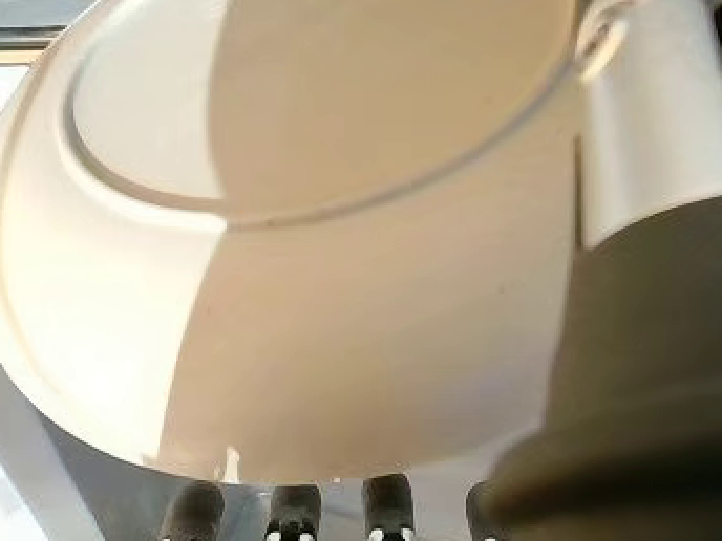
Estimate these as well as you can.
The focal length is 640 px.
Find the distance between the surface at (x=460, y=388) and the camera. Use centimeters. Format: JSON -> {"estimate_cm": 8.6}
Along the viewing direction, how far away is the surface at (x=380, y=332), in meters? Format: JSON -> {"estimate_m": 0.087}
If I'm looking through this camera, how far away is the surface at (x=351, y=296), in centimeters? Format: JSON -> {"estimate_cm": 8.8}
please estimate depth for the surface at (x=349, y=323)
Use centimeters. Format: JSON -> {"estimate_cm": 8.8}
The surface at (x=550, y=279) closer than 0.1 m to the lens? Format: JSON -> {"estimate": true}
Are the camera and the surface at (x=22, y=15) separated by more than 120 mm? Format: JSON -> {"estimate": true}
